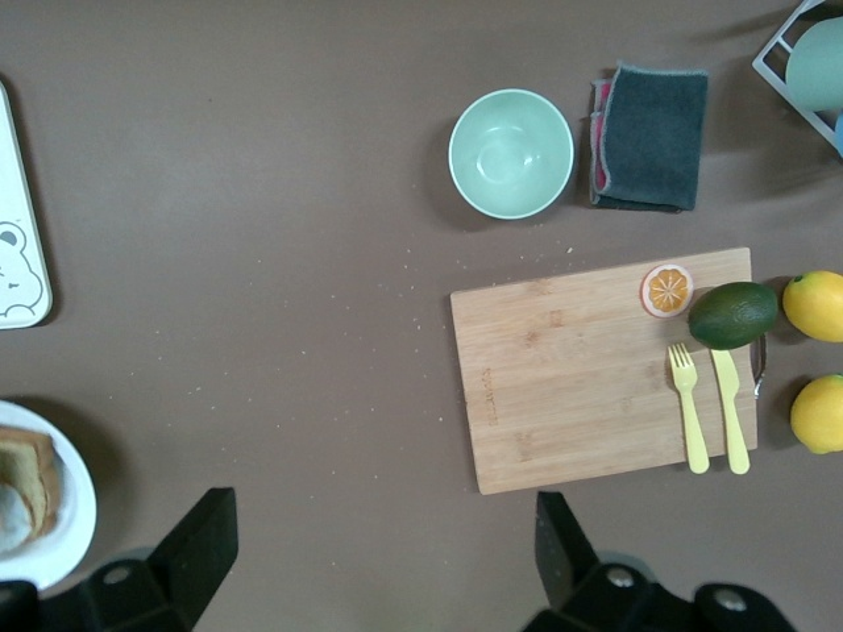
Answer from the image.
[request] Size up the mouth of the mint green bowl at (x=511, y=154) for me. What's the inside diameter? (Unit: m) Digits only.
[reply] 0.11
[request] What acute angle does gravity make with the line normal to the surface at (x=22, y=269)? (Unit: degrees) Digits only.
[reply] 1
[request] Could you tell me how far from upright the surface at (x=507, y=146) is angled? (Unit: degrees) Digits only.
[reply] 78
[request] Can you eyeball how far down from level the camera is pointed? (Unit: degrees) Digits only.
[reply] 80
